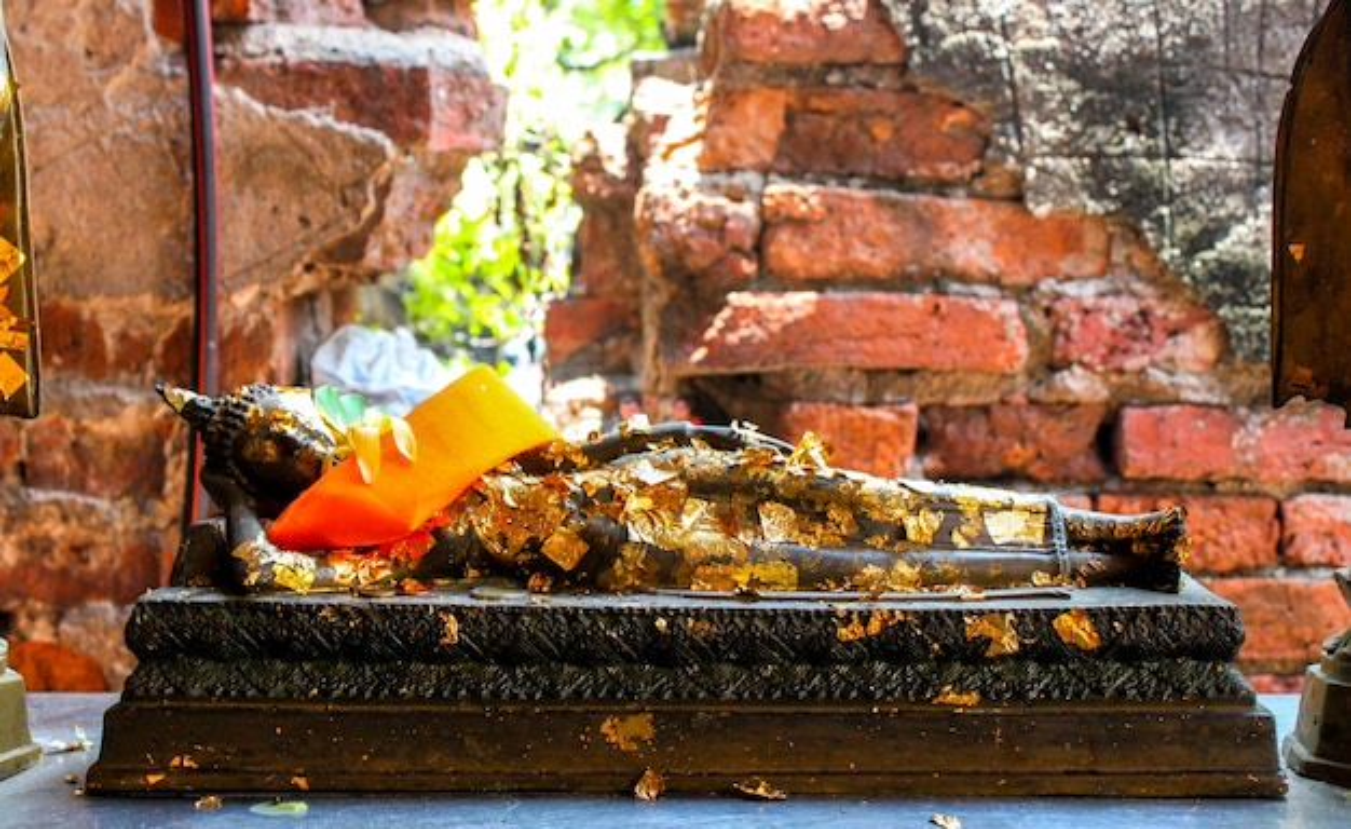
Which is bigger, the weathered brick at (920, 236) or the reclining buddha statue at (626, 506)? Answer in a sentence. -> Going by longest dimension, the larger of the reclining buddha statue at (626, 506) and the weathered brick at (920, 236) is the reclining buddha statue.
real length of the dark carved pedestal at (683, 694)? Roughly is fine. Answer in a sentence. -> Physically, the dark carved pedestal at (683, 694) is about 0.6 m in length.
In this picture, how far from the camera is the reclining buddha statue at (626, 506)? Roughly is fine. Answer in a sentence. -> The distance between the lens and the reclining buddha statue at (626, 506) is 1.4 m.
